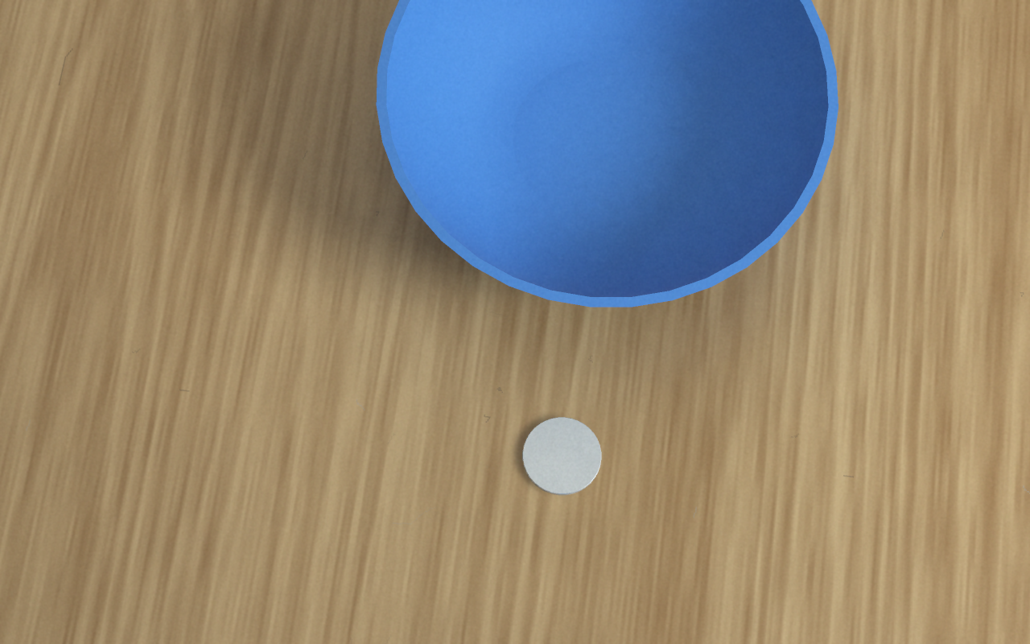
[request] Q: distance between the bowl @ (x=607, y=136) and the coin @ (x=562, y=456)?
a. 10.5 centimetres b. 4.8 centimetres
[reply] a
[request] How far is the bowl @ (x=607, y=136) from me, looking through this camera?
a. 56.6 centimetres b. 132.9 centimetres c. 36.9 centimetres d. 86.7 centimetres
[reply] a
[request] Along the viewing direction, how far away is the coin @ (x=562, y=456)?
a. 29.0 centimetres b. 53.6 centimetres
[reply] b
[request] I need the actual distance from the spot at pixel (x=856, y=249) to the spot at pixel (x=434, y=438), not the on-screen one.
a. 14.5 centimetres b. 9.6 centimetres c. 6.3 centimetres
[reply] a
